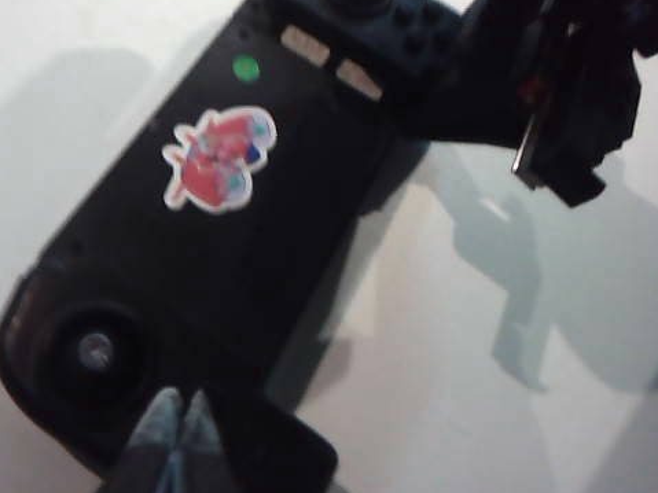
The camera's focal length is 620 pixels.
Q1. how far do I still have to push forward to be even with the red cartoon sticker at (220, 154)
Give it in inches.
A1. Close to 4.9 in.

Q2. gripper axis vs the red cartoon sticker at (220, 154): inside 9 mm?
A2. No

